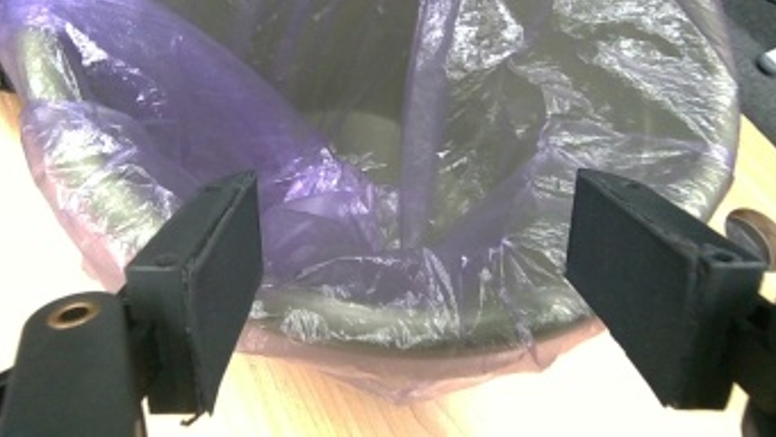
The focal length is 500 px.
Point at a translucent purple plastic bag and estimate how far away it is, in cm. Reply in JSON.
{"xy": [435, 62], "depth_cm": 18.1}
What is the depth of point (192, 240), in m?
0.071
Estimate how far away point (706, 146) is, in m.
0.135
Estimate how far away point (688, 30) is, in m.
0.147
